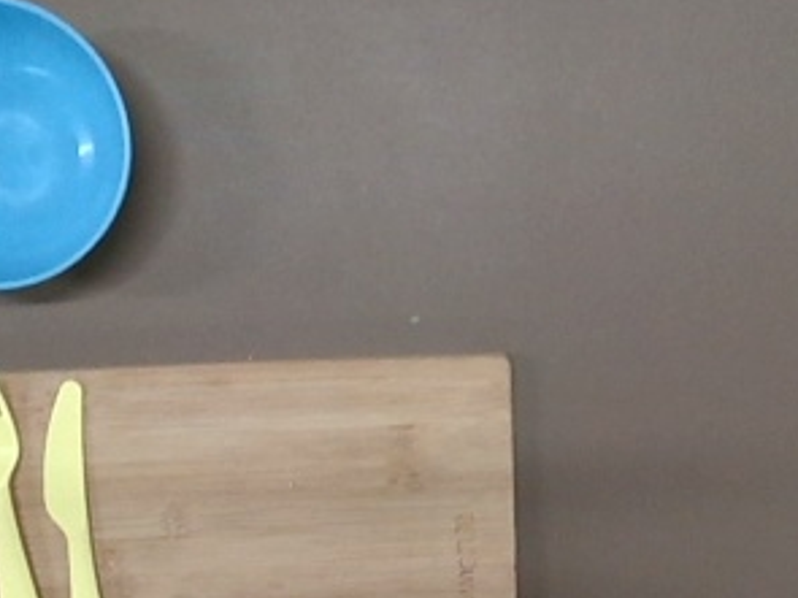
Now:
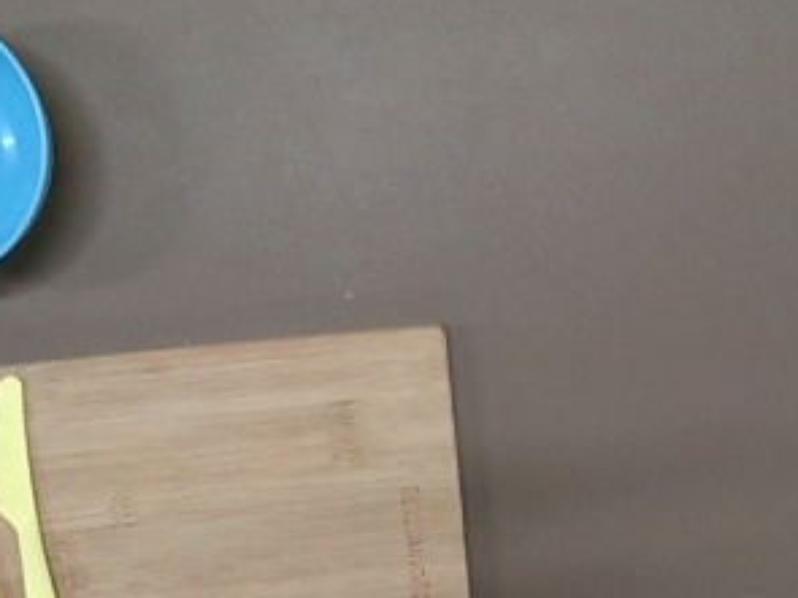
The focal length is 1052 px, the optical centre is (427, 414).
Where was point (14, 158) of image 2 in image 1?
[91, 163]
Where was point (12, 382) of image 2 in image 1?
[72, 387]
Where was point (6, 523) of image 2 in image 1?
[57, 528]
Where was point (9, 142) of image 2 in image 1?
[87, 146]
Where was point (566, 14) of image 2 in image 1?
[651, 53]
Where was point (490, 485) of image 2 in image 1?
[544, 518]
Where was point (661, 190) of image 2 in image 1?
[734, 233]
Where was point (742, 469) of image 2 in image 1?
[796, 516]
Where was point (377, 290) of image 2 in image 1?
[444, 316]
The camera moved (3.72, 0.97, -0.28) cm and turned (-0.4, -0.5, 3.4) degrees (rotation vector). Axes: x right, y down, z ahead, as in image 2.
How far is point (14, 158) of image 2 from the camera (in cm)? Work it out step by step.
Match in image 1: (91, 163)
Lens distortion: small
Without the rotation = (91, 163) rotated by (0.4, 0.5, -3.4) degrees = (86, 176)
Shift in x = 86 − 14 = 72 px
Pixels from centre = 86 − 427 = -341 px
Depth = (focal length × move right − pixels from centre × move ahead) / shift = (1052 × 3.72 − (-341) × (-0.28)) / 72 = (3913.44 − 95.48) / 72 = 3817.96 / 72 = 53.0 cm
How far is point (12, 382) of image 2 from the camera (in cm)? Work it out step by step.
Match in image 1: (72, 387)
Lens distortion: small
Without the rotation = (72, 387) rotated by (0.4, 0.5, -3.4) degrees = (81, 401)
Shift in x = 81 − 12 = 69 px
Pixels from centre = 81 − 427 = -346 px
Depth = (focal length × move right − pixels from centre × move ahead) / shift = (1052 × 3.72 − (-346) × (-0.28)) / 69 = (3913.44 − 96.88) / 69 = 3816.56 / 69 = 55.3 cm
